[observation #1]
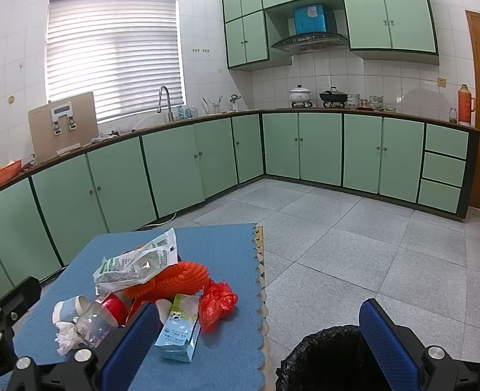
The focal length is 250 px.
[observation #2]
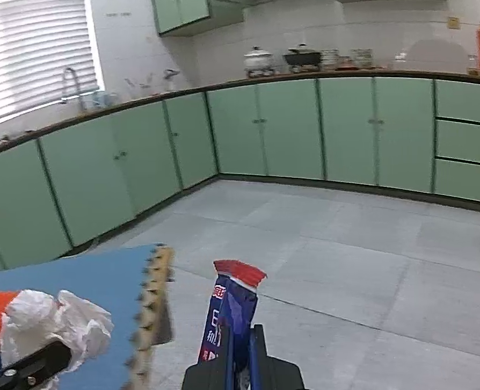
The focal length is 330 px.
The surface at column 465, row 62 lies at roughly 1.76 m from the camera.
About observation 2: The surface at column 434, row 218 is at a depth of 1.59 m.
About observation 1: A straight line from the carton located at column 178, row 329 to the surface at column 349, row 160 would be 2.10 m long.
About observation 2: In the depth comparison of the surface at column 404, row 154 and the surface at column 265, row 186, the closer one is the surface at column 404, row 154.
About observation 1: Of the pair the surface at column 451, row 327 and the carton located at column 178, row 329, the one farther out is the surface at column 451, row 327.
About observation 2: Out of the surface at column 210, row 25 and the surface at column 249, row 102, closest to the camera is the surface at column 249, row 102.
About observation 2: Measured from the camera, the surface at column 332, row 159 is 2.10 m away.
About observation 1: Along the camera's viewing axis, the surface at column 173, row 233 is 0.45 m out.
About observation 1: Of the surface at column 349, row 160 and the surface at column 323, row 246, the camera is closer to the surface at column 323, row 246.
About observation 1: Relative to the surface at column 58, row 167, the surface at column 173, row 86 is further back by 1.08 m.
